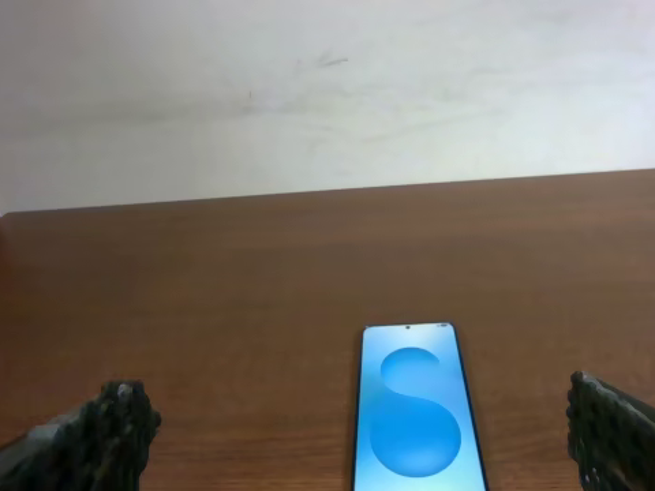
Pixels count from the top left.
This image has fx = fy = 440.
[request] Range to pixel <184, 458>? Round it.
[reply] 0.29 metres
[request] Range to the phone at pixel <419, 418>? Round it.
[reply] 0.28 metres
[request] Range to pixel <291, 453>? Round it.
[reply] 0.28 metres
[request] Range to pixel <212, 55>? Round it.
[reply] 0.55 metres
[request] Range to pixel <549, 29>? Round it.
[reply] 0.50 metres
